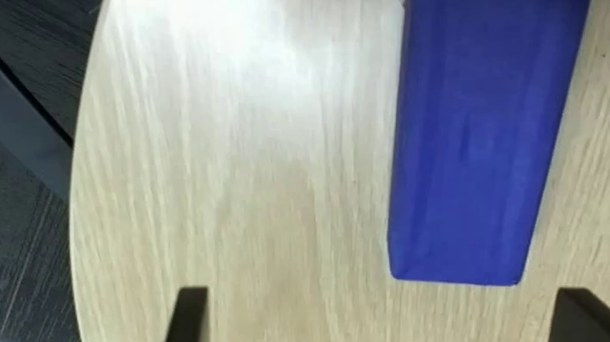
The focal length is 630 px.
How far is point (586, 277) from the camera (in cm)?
27.5
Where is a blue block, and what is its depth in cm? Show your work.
Pixel: (487, 127)
Edges: (399, 95), (562, 111)
Apparent span = √((562 − 399)² + (111 − 95)²) = 164 px
Real span ≈ 5.3 cm
Distance from the camera = focal length × real span / apparent span = 630 × 5.3 / 164 = 20.4 cm
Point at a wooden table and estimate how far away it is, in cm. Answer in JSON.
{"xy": [238, 222], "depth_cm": 28.1}
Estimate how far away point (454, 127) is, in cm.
21.6
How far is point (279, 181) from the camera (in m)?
0.267
